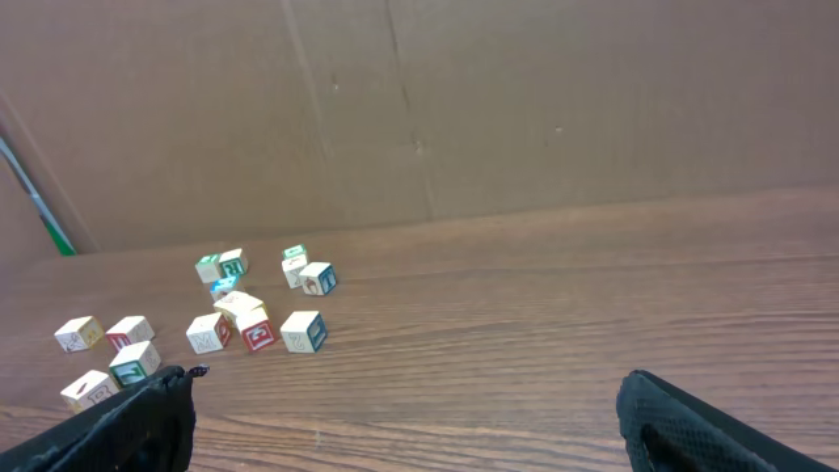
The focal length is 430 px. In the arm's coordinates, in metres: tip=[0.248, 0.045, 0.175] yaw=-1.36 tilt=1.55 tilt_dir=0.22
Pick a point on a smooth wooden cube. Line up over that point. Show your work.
Smooth wooden cube: at (207, 333)
Going straight down, the gripper lands: below the image
Error right in the image ≈ -0.262 m
Error up in the image ≈ 0.287 m
Image right, in the arm's axes = (cos(yaw), sin(yaw)) = (cos(-1.36), sin(-1.36)) = (0.209, -0.978)
Image up, in the arm's axes = (-sin(yaw), cos(yaw)) = (0.978, 0.209)
Move = error right * image right + error up * image up = -0.262 * (0.209, -0.978) + 0.287 * (0.978, 0.209) = (0.226, 0.316) m
Target = tip + move = (0.248, 0.045) + (0.226, 0.316) = (0.474, 0.361) m
Length of the move = sqrt(0.226^2 + 0.316^2) = 0.388 m
Lined up to begin with (within 0.02 m)? 0.388 >= 0.02, so no
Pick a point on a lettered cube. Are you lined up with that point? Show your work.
Lettered cube: at (135, 362)
Going straight down, the gripper lands: below the image
Error right in the image ≈ -0.325 m
Error up in the image ≈ 0.256 m
Image right, in the arm's axes = (cos(yaw), sin(yaw)) = (cos(-1.36), sin(-1.36)) = (0.209, -0.978)
Image up, in the arm's axes = (-sin(yaw), cos(yaw)) = (0.978, 0.209)
Move = error right * image right + error up * image up = -0.325 * (0.209, -0.978) + 0.256 * (0.978, 0.209) = (0.182, 0.371) m
Target = tip + move = (0.248, 0.045) + (0.182, 0.371) = (0.430, 0.416) m
Length of the move = sqrt(0.182^2 + 0.371^2) = 0.413 m
Lined up (within 0.02 m)? 0.413 >= 0.02, so no
